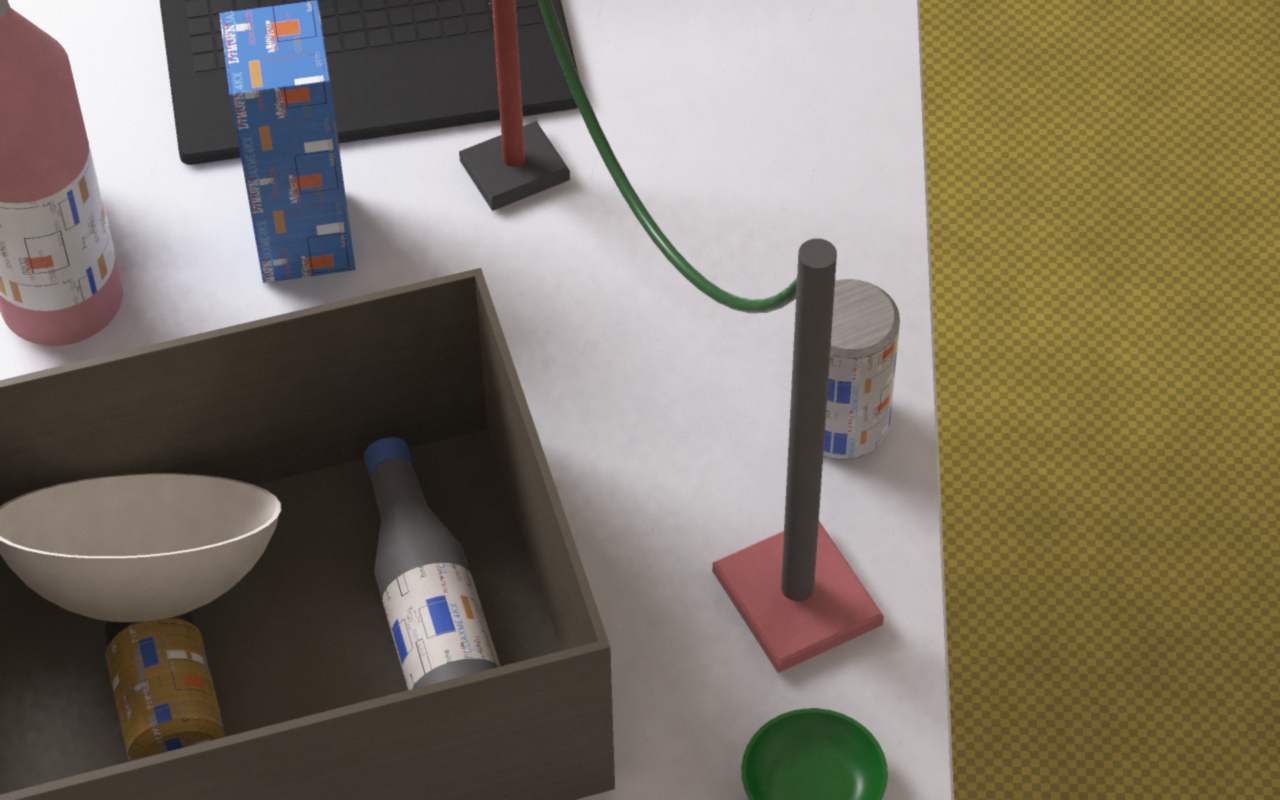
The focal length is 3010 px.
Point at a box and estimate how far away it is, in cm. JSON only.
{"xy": [288, 140], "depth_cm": 203.6}
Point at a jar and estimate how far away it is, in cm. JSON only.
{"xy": [162, 685], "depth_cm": 187.7}
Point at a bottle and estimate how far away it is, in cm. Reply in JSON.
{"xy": [424, 578], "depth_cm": 192.1}
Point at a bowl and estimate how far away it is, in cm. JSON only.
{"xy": [137, 530], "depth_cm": 197.6}
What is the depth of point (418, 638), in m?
1.900
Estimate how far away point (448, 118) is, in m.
2.230
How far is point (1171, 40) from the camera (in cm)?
321.0
